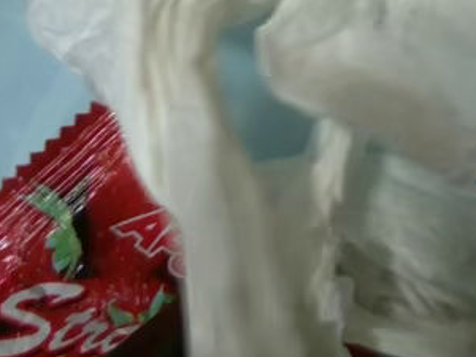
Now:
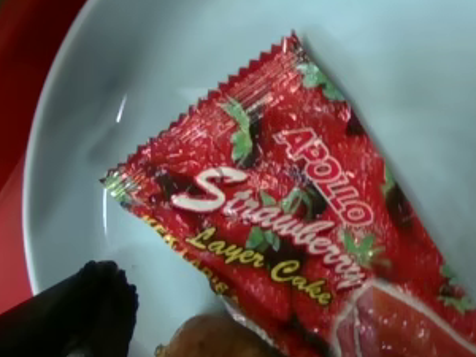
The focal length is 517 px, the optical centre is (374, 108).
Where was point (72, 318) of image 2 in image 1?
on the gripper
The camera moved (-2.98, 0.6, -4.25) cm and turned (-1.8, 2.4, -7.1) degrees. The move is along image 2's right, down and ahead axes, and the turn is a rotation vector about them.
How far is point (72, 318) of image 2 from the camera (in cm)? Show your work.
Same point in image 1: it moves with the camera, so can't triangulate
Estimated depth ≈ 7.8 cm
